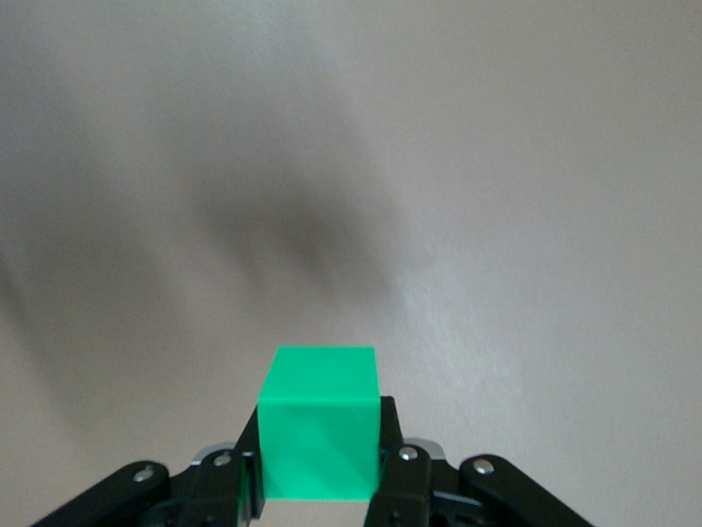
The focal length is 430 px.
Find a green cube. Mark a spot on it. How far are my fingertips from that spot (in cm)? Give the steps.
Where the fingertips would meet: pixel (325, 419), depth ≈ 16.4 cm
Green cube: pixel (320, 394), depth ≈ 12.0 cm
Forward = object depth - fingertip depth = 12.0 - 16.4 = -4.4 cm
Right of the fingertips ≈ 0.1 cm
Down from the fingertips ≈ -2.3 cm
Distance = sqrt(forward^2 + right^2 + down^2) = sqrt((-4.4)^2 + 0.1^2 + (-2.3)^2) = 5.0 cm
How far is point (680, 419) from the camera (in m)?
0.28
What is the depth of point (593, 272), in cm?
27.9
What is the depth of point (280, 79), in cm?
28.3
